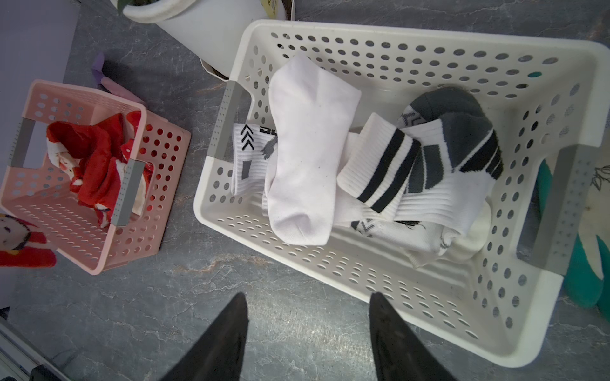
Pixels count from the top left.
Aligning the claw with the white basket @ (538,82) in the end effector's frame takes 189 millimeters right and 80 millimeters up.
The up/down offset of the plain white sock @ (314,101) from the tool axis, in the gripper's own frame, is 64 millimeters up.
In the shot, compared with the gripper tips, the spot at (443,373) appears lower.
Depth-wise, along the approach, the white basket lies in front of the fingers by 130 millimeters.
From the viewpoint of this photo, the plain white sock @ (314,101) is 207 millimeters away.
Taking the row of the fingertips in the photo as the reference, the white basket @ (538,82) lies above it.
